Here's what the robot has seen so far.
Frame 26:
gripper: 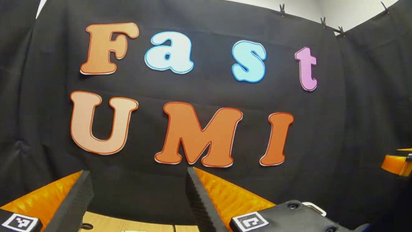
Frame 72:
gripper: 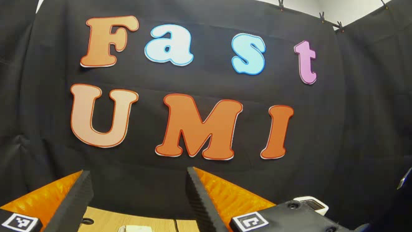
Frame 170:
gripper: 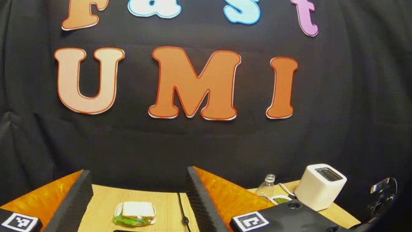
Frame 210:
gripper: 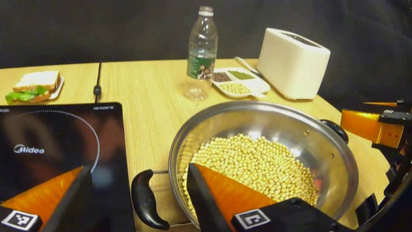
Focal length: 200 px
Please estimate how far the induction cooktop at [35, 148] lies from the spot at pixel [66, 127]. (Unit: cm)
6.4 centimeters
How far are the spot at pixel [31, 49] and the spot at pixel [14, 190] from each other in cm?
64.6 centimeters
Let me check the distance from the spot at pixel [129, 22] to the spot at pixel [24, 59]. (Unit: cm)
44.7 centimeters
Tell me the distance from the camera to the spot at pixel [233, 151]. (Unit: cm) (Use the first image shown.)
89.8 centimeters
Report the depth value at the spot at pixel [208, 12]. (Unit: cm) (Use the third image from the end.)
90.6 centimeters
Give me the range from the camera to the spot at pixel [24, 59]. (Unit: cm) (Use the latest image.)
47.5 centimeters
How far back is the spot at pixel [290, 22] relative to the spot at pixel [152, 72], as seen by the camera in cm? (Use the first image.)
18.2 centimeters
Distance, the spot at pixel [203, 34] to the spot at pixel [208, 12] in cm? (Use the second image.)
16.3 centimeters
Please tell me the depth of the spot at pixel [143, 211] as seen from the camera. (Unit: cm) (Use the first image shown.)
82.5 centimeters
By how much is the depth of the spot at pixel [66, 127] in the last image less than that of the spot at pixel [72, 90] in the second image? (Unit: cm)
49.4 centimeters
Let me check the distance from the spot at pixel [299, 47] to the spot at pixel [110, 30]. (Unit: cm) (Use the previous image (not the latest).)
84.9 centimeters
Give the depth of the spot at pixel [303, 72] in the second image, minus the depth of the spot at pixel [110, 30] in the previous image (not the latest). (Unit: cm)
31.5 centimeters
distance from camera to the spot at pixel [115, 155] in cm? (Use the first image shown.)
78.3 centimeters
